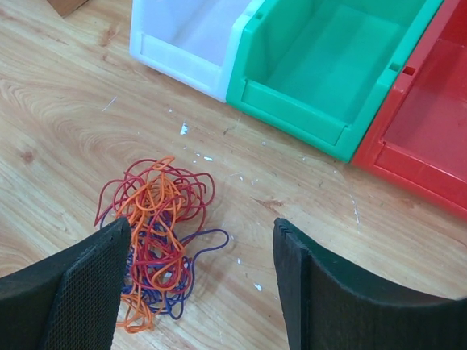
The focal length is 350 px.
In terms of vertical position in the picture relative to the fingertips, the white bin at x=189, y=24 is further up.
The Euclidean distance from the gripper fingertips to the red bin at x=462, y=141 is 26.4 centimetres.
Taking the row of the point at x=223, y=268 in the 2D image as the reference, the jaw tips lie above it.
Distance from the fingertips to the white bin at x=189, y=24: 31.2 centimetres.
